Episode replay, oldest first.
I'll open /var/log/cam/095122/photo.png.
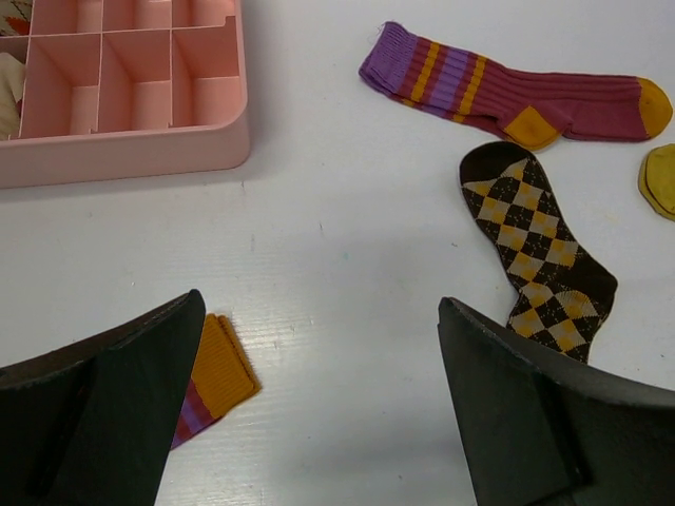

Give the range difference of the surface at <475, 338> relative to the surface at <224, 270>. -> Approximately -0.26 metres.
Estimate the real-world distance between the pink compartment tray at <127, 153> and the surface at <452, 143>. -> Approximately 0.31 metres.
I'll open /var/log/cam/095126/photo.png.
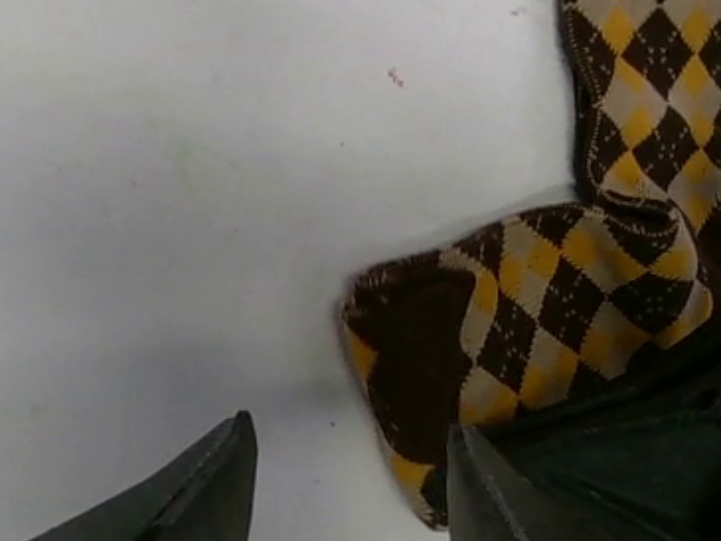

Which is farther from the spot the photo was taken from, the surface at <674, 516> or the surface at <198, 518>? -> The surface at <674, 516>.
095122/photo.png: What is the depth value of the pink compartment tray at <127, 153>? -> Approximately 0.34 metres.
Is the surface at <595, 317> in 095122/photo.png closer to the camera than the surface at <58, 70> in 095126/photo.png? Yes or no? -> No.
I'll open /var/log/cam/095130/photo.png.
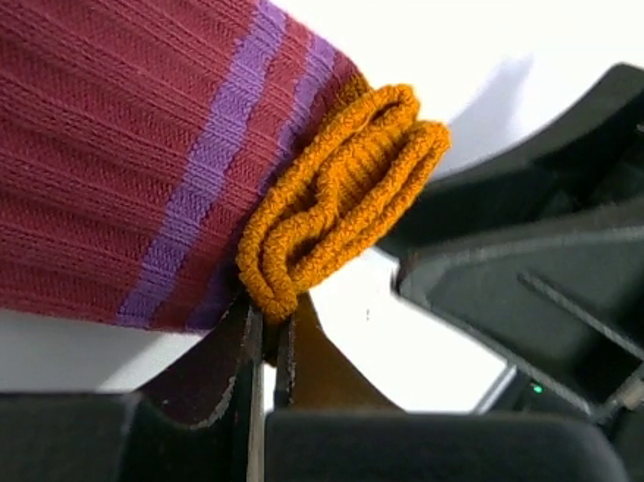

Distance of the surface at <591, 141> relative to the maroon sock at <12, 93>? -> Approximately 0.18 metres.
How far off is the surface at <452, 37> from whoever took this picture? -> Approximately 0.21 metres.
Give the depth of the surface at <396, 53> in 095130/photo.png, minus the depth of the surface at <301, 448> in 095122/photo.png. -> -0.15 metres.
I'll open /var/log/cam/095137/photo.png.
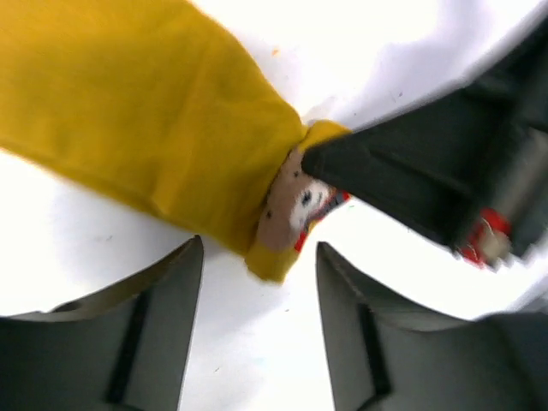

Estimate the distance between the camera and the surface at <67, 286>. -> Approximately 0.15 metres.
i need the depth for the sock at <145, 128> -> Approximately 0.14 metres.
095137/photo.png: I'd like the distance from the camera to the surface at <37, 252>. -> Approximately 0.14 metres.
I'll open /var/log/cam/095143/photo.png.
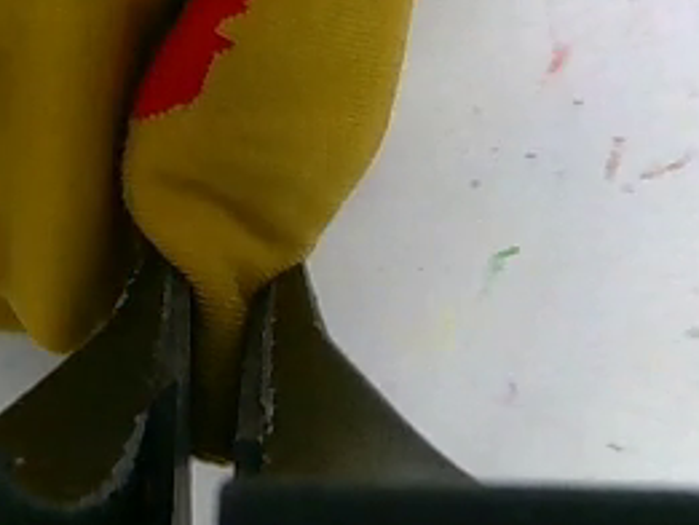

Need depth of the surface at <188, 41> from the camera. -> Approximately 0.13 metres.
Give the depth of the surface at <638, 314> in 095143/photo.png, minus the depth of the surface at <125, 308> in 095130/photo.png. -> 0.10 metres.
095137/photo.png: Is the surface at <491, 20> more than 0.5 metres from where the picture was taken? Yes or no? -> No.
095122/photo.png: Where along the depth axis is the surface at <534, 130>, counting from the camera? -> Approximately 0.42 metres.
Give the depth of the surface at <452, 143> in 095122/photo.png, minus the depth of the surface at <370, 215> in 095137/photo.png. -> 0.18 metres.
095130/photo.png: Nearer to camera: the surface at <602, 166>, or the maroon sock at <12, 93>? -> The maroon sock at <12, 93>.
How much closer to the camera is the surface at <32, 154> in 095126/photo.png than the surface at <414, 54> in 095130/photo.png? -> 0.03 metres.
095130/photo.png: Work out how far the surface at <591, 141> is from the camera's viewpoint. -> Approximately 0.20 metres.
